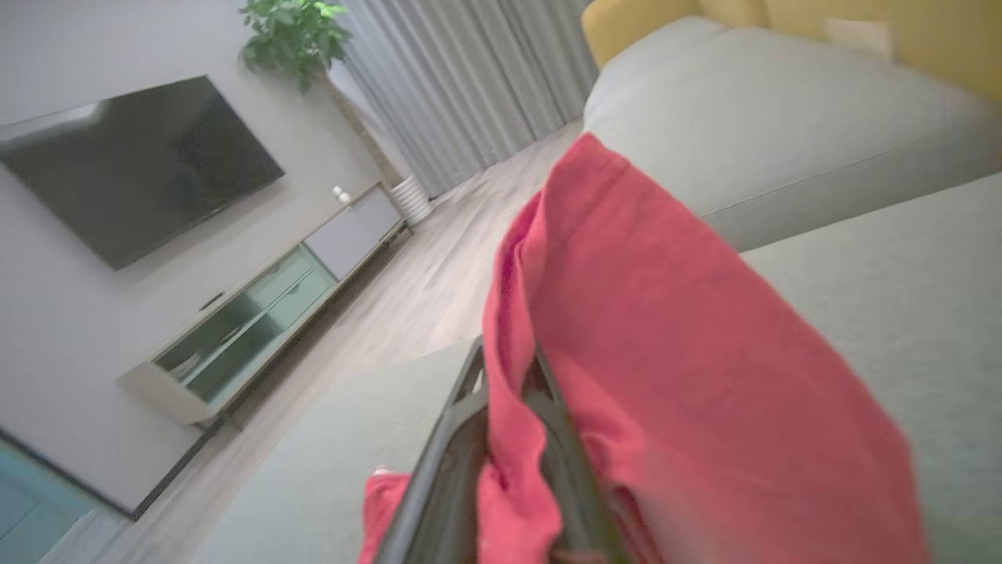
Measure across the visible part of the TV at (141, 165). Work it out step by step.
Physical size ≈ 75.2 cm
Edges: (104, 100), (180, 234)
Size in pixels = √((180 − 104)² + (234 − 100)²) = 154 px
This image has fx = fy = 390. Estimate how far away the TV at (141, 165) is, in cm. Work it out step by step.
Depth = focal length × physical size / size in pixels = 390 × 75.2 / 154 = 190.4 cm
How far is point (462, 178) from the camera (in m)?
4.020
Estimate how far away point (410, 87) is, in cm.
357.6
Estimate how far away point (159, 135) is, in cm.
201.8
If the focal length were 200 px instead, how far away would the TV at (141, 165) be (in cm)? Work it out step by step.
Depth = focal length × physical size / size in pixels = 200 × 75.2 / 154 = 97.7 cm
